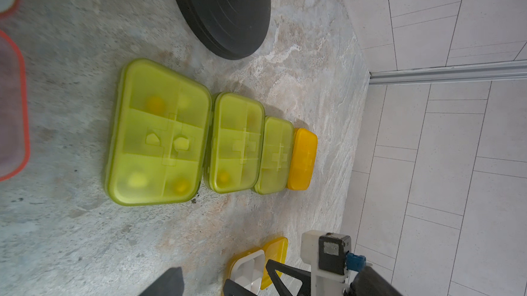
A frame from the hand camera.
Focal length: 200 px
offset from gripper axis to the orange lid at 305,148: 5.7 cm right; 4.1 cm down
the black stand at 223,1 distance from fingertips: 19.8 cm
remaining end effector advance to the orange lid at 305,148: 23.3 cm
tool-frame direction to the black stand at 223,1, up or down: up
